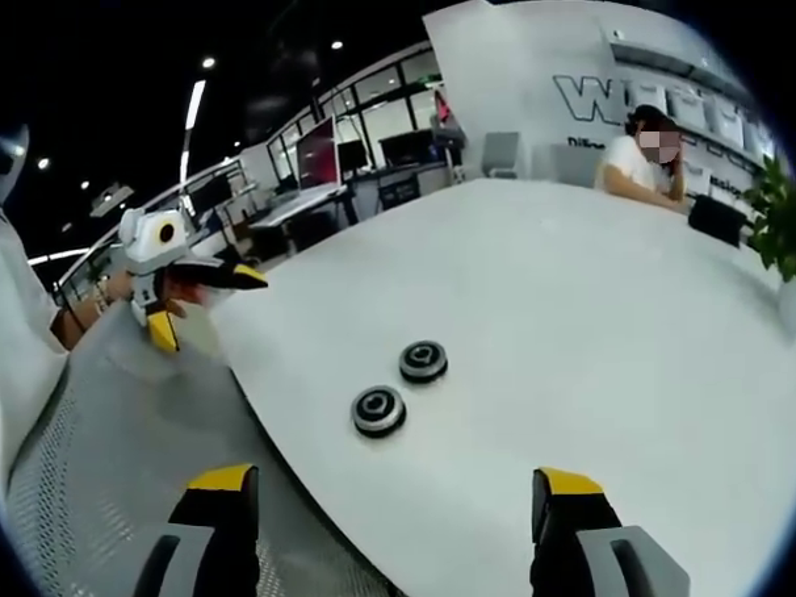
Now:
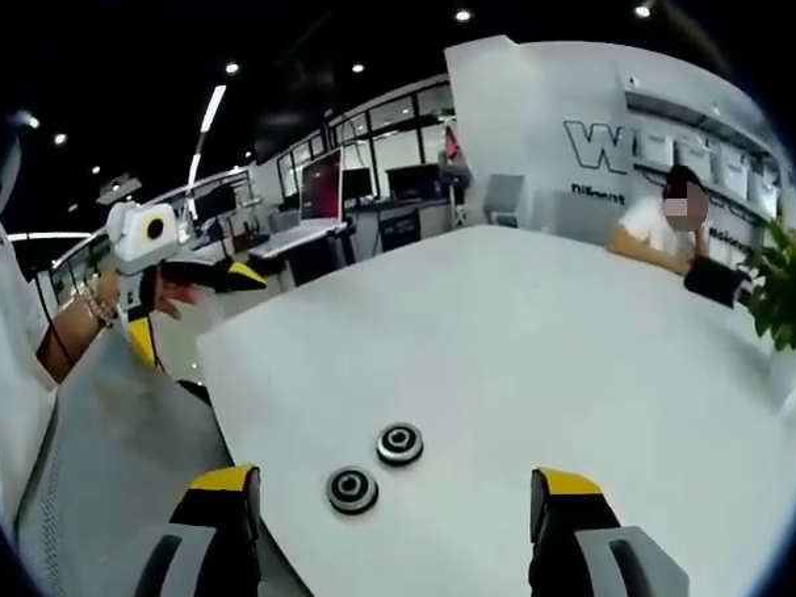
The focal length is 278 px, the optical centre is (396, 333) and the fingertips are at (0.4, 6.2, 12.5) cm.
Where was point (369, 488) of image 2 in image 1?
[396, 406]
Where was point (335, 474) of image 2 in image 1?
[360, 395]
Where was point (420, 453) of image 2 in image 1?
[445, 368]
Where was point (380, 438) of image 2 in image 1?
[402, 357]
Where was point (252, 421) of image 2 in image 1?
[269, 373]
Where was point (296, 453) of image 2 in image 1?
[316, 388]
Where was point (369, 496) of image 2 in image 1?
[395, 415]
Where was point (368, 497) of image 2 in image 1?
[394, 416]
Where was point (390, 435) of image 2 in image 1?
[413, 353]
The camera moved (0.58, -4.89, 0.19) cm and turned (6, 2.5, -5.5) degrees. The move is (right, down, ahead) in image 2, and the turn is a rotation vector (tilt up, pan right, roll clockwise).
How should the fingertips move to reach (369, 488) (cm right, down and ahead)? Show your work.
Same point in image 1: (396, 406)
Lens distortion: too large to triangulate
Estimated depth ≈ 19.9 cm
Right of the camera ≈ -2.2 cm
Down from the camera ≈ 12.5 cm
Offset = (right, down, depth) − fingertips = (-2.2, 12.5, 19.9) − (0.4, 6.2, 12.5) = (-2.6, 6.3, 7.4) cm
Between the fingers? no
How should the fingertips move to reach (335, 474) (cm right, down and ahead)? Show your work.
Same point in image 1: (360, 395)
Lens distortion: too large to triangulate
Estimated depth ≈ 21.4 cm
Right of the camera ≈ -5.3 cm
Down from the camera ≈ 12.1 cm
Offset = (right, down, depth) − fingertips = (-5.3, 12.1, 21.4) − (0.4, 6.2, 12.5) = (-5.7, 5.9, 8.9) cm
Between the fingers? no
